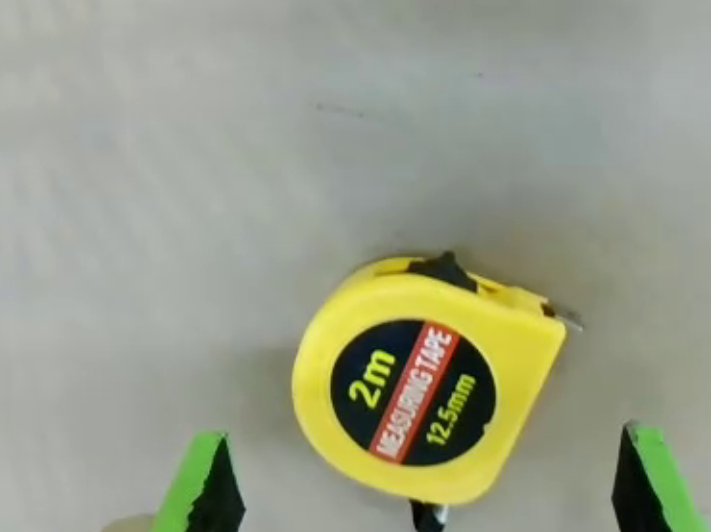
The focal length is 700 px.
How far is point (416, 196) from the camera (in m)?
0.17
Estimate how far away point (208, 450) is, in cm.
12.5
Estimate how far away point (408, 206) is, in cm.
17.3
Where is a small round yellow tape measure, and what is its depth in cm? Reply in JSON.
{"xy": [427, 356], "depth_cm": 15.8}
